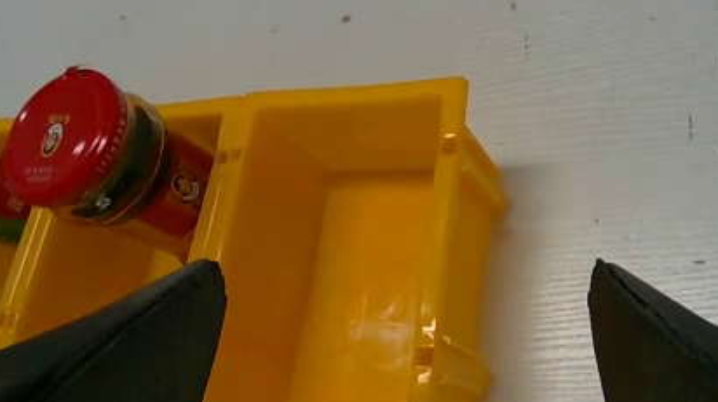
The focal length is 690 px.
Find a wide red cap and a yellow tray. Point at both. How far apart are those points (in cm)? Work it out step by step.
Wide red cap: pixel (63, 143), depth ≈ 29.2 cm
Yellow tray: pixel (354, 207), depth ≈ 38.7 cm
Offset in the image plane ≈ 11.8 cm
Depth offset = 38.7 - 29.2 = 9.5 cm
Distance = √(offset in the image plane² + depth offset²) = √(11.8² + 9.5²) = 15.1 cm
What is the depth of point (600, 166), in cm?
34.5
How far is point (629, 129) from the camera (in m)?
0.346
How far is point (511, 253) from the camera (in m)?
0.346
